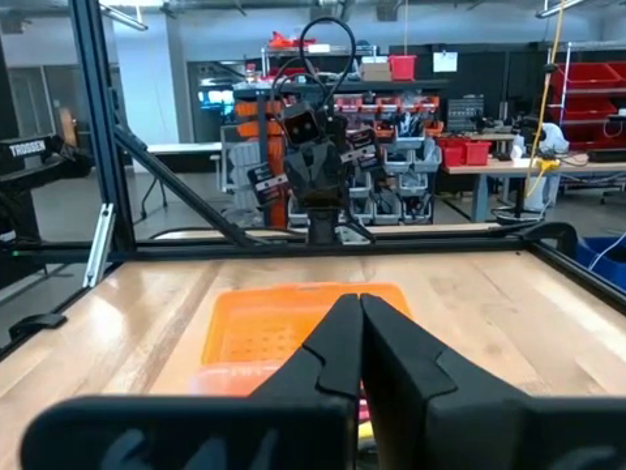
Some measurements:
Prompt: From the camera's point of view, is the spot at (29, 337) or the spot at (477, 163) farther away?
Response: the spot at (477, 163)

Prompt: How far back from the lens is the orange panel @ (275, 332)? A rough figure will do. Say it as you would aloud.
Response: forty-eight centimetres

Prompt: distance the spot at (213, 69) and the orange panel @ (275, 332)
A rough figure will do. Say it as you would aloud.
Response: four hundred fifty-five centimetres

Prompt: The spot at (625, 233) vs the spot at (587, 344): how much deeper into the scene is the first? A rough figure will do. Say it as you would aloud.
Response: two hundred thirty-seven centimetres

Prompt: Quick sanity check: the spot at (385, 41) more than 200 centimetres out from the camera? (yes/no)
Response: yes

